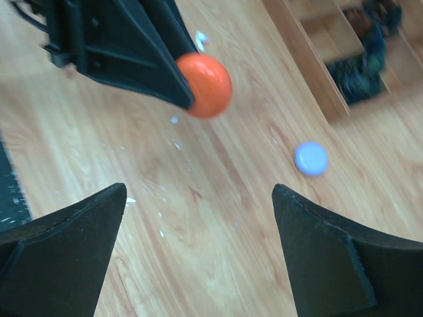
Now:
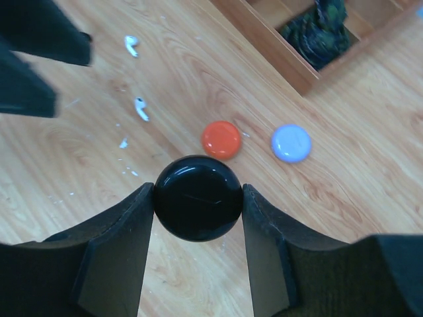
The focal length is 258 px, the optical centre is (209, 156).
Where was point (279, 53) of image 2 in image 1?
[321, 83]
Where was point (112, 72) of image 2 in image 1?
hidden
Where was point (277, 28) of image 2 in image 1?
[326, 63]
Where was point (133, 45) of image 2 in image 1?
[202, 42]
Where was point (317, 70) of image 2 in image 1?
[349, 106]
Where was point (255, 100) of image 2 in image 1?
[290, 116]
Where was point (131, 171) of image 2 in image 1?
[175, 143]
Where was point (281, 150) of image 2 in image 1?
[301, 161]
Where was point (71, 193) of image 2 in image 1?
[122, 147]
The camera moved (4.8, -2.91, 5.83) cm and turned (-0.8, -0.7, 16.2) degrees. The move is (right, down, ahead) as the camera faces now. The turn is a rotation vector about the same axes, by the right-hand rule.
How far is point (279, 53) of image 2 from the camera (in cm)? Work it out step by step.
Same point in image 1: (321, 83)
Lens distortion: small
Without the rotation = (321, 83) rotated by (0.8, 0.7, -16.2) degrees = (300, 50)
Disparity in x = 300 - 279 = 21 px
Pixels from centre = 300 - 209 = 91 px
Depth = (focal length × move right - pixels from centre × move ahead) / disparity = (258 × 4.8 - 91 × 5.83) / 21 = (1238.4 - 530.53) / 21 = 707.87 / 21 = 33.7 cm
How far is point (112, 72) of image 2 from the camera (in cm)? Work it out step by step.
Same point in image 1: hidden, so can't triangulate
Depth ≈ 35.8 cm
